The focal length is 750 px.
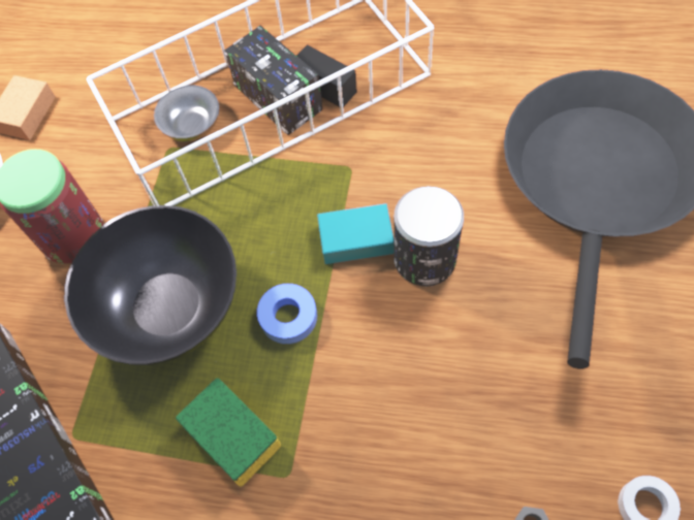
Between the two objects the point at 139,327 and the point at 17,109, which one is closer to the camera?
the point at 139,327

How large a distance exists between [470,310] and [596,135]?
292 millimetres

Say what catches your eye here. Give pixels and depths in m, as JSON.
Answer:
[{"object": "box", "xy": [21, 107], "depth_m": 1.003}, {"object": "pan", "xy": [606, 167], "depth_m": 0.941}, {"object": "block", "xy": [355, 233], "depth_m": 0.888}]

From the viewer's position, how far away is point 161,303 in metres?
0.889

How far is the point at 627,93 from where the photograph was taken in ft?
3.164

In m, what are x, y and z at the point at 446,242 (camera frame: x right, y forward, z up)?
(0.105, 0.793, 0.018)

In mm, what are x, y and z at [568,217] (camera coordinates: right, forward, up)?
(266, 913, 52)

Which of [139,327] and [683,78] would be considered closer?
[139,327]

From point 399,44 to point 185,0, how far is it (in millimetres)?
381

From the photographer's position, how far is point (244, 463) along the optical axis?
2.506 feet

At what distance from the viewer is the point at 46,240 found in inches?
34.10

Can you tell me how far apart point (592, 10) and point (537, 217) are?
0.348 m

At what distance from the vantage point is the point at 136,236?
895mm

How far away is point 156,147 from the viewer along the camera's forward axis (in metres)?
1.000

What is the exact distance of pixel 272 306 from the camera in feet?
2.832

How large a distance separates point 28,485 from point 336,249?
417 millimetres

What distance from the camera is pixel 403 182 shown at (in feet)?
3.127

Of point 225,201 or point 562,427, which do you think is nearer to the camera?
point 562,427
